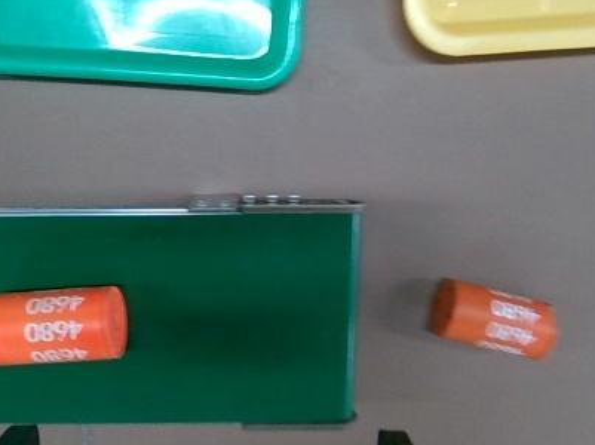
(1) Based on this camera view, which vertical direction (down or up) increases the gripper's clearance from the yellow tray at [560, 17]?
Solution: down
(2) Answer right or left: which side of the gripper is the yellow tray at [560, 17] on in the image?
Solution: right
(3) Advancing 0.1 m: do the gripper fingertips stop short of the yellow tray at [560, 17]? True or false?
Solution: true
